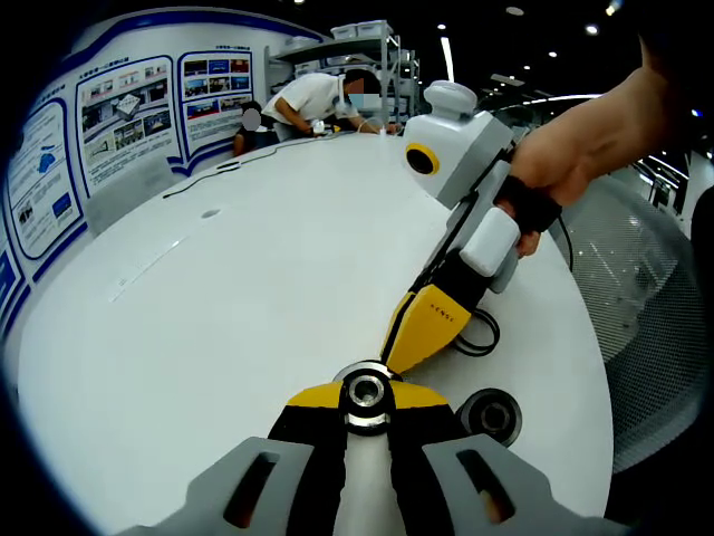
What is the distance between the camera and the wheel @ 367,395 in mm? 122 millimeters
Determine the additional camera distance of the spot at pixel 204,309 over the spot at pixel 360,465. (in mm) 91 millimeters
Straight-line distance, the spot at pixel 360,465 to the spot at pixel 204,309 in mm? 190 millimeters
